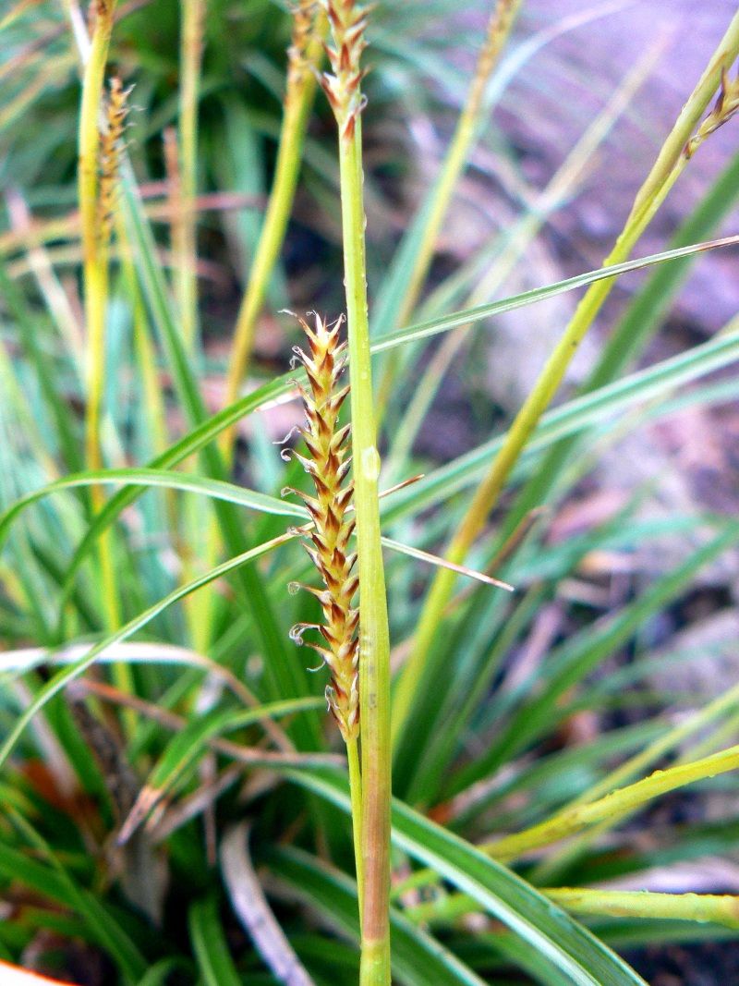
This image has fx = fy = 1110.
Measured from the camera, the thin stem at (357,811) is 8.1 cm away.
